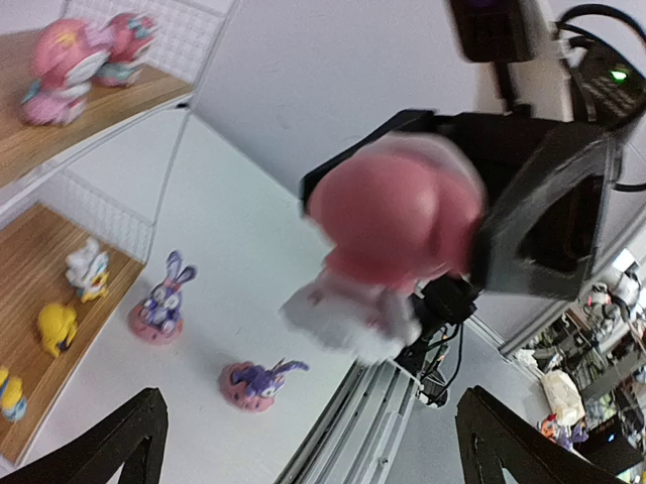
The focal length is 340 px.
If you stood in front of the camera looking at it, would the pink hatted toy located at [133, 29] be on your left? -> no
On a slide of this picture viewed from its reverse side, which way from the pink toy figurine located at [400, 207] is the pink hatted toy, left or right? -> right
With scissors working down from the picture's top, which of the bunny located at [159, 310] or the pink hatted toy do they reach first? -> the pink hatted toy
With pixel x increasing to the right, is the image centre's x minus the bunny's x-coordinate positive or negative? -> positive
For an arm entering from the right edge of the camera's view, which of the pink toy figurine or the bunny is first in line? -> the pink toy figurine
